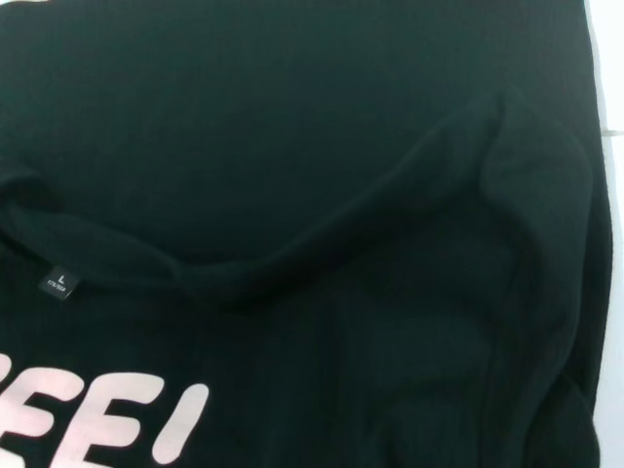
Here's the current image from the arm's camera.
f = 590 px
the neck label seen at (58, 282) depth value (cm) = 30
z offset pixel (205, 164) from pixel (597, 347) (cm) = 11
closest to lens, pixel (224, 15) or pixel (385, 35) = pixel (385, 35)
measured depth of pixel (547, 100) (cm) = 30
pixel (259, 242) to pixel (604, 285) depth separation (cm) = 6
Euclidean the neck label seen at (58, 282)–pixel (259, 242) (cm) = 10
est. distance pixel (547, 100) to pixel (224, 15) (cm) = 23
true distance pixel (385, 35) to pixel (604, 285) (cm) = 20
